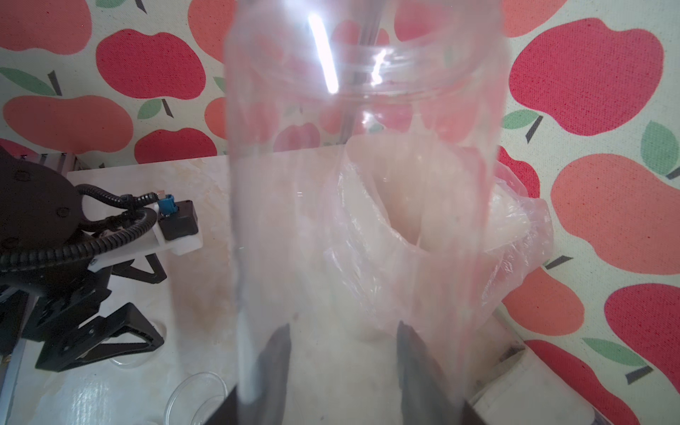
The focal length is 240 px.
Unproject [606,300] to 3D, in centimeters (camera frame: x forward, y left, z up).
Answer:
(39.3, -43.7, -14.7)

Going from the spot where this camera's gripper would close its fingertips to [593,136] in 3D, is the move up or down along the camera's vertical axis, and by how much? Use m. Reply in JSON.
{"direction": "up", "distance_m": 0.151}

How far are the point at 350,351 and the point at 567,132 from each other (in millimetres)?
486

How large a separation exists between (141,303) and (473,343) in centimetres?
57.8

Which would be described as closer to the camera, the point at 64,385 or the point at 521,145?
the point at 64,385

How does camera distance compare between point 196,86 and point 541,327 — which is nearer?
point 541,327

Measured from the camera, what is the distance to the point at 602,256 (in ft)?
1.28

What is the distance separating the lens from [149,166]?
1.858 ft

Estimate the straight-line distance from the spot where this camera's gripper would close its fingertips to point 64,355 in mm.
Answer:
245

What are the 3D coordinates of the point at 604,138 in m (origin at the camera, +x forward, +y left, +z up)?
(0.365, -0.404, 0.095)

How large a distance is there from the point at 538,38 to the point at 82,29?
81.3cm

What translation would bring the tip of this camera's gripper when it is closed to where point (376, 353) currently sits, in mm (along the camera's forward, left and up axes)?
(195, -42, -119)

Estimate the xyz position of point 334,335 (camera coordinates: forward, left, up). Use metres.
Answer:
(0.355, 0.011, -0.182)

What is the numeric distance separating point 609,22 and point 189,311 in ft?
2.46

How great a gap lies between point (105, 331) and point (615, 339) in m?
0.68

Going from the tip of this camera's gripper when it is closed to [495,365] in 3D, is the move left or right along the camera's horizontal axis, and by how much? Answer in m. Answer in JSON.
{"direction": "right", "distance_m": 0.278}

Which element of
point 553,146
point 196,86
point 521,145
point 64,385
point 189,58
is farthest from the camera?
point 196,86

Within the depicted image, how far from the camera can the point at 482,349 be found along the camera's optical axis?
1.466 feet

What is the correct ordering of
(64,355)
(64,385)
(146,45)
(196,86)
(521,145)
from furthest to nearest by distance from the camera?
(196,86) → (146,45) → (521,145) → (64,385) → (64,355)

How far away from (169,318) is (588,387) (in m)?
0.73

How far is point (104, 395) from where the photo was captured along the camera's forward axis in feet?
0.97

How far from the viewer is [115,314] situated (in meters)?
0.21

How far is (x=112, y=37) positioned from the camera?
0.46 m

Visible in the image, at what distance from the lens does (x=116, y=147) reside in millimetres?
573

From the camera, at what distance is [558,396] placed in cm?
33.7

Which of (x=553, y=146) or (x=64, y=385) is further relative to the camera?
(x=553, y=146)

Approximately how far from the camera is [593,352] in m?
0.42
